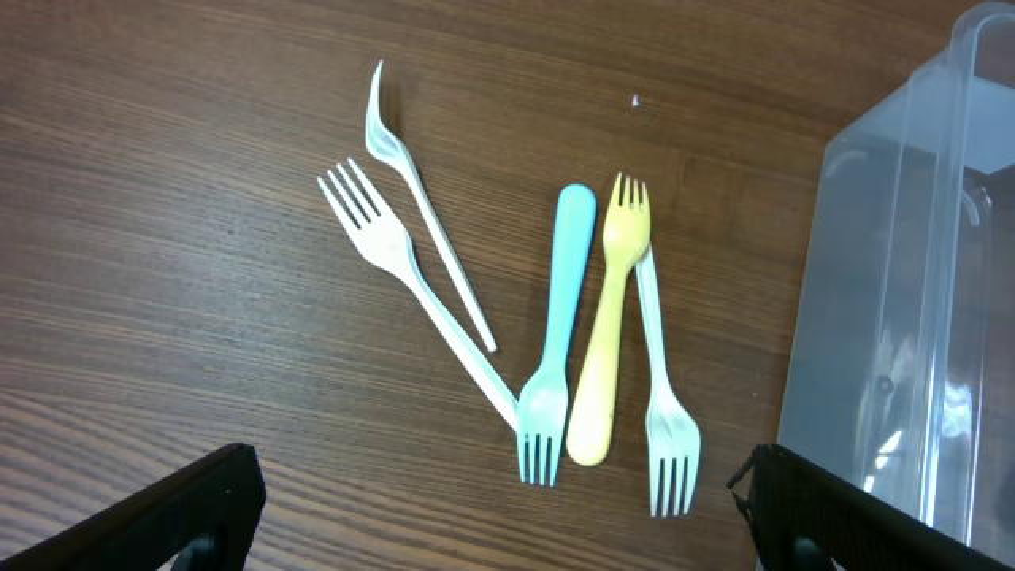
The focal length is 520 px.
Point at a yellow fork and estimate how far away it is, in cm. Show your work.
Position in the image: (625, 229)
Edges: (585, 465), (635, 181)
Apparent size = √((635 - 585)² + (465 - 181)²) = 288 px
True size ≈ 15.9 cm
Depth = focal length · true size / apparent size = 520 · 15.9 / 288 = 28.7 cm
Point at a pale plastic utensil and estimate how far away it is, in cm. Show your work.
Position in the image: (544, 394)
Edges: (531, 483), (576, 185)
Apparent size = √((576 - 531)² + (483 - 185)²) = 301 px
True size ≈ 15.9 cm
Depth = focal length · true size / apparent size = 520 · 15.9 / 301 = 27.5 cm
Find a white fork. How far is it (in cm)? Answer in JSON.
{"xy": [674, 436], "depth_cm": 26.2}
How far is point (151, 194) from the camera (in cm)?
26.7
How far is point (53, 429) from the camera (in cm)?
23.8
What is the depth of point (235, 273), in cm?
26.3
